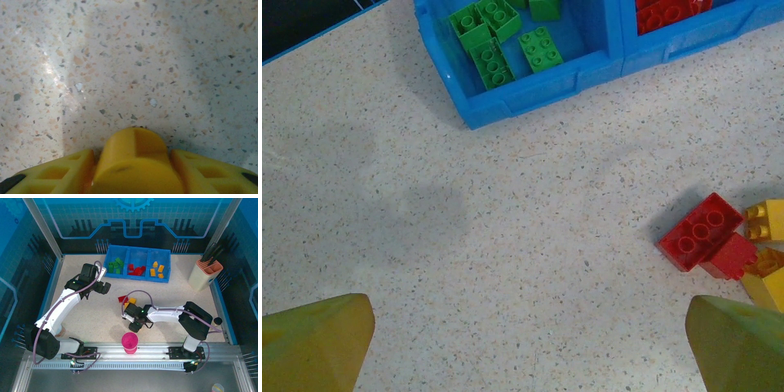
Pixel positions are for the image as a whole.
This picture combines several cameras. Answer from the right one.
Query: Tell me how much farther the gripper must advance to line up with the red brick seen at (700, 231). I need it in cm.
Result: The remaining forward travel before the fingers are even with the red brick seen at (700, 231) is 15.3 cm.
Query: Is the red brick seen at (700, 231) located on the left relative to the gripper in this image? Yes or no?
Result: no
